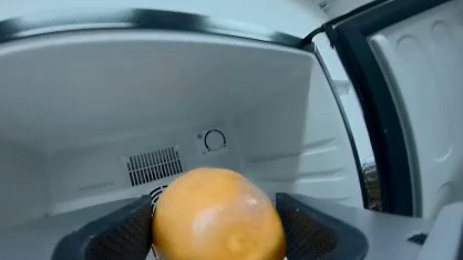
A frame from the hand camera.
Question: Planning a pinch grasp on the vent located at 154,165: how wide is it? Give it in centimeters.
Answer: 5.1

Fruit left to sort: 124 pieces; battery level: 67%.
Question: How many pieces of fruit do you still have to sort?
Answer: 124 pieces

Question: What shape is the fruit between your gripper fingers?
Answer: It is round, like a ball.

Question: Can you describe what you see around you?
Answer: I'm looking into a white, box-like compartment with a dark seal around its rim and slotted grilles on an inner wall. Between my dark gripper fingers is a round orange fruit. Another white panel with a dark edge is on the right.

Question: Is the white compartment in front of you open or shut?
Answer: Open

